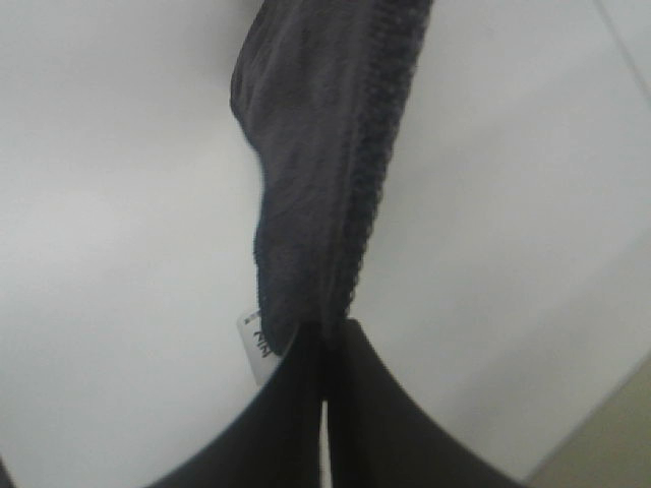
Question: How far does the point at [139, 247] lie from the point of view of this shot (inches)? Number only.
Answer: 12.4

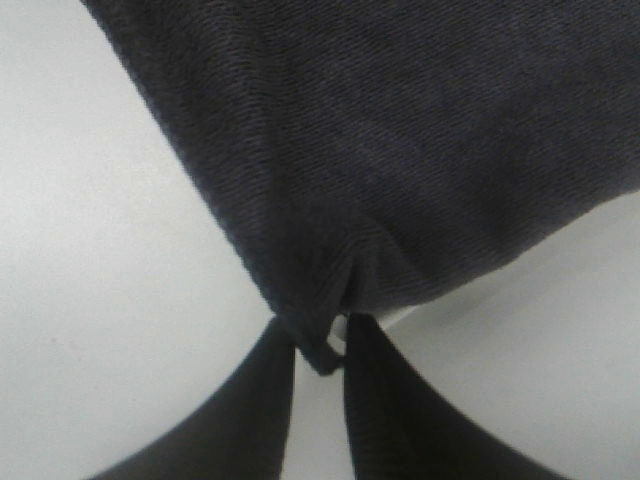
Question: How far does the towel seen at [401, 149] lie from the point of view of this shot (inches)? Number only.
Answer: 5.2

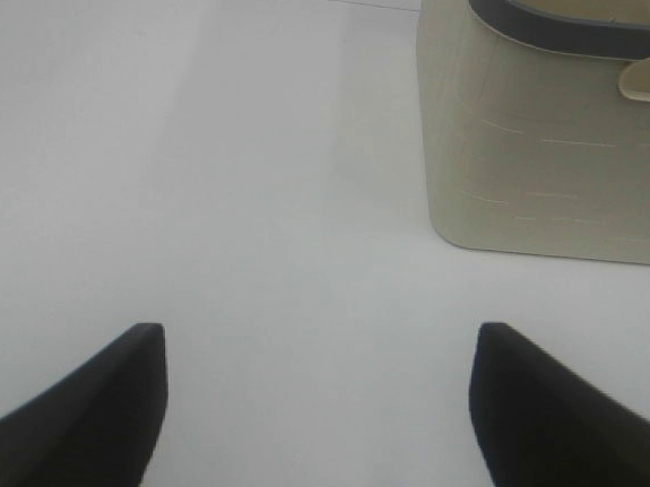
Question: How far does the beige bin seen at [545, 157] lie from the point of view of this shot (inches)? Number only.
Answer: 14.3

